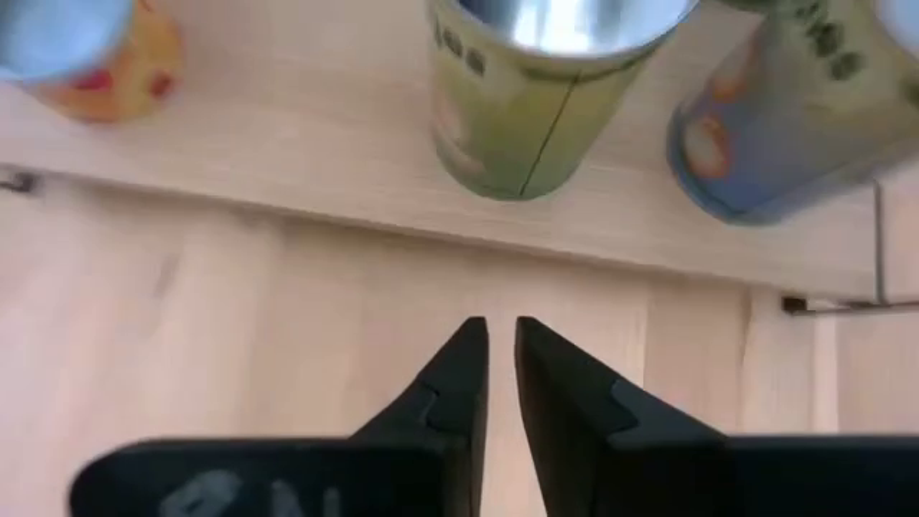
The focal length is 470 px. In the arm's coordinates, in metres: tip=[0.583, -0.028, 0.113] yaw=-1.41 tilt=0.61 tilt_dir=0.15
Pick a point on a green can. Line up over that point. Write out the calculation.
Green can: at (534, 99)
Spot straight below the gripper: (481, 356)
Error right in the image ≈ 0.007 m
Error up in the image ≈ 0.058 m
Image right, in the arm's axes = (cos(yaw), sin(yaw)) = (cos(-1.41), sin(-1.41)) = (0.160, -0.987)
Image up, in the arm's axes = (-sin(yaw), cos(yaw)) = (0.987, 0.160)
Move = error right × image right + error up × image up = 0.007 × (0.160, -0.987) + 0.058 × (0.987, 0.160) = (0.058, 0.002) m
Goal = tip + move = (0.583, -0.028) + (0.058, 0.002) = (0.641, -0.026) m
Distance to move = √(0.058² + 0.002²) = 0.058 m
Lined up before moving (within 0.02 m)? 0.058 ≥ 0.02, so no
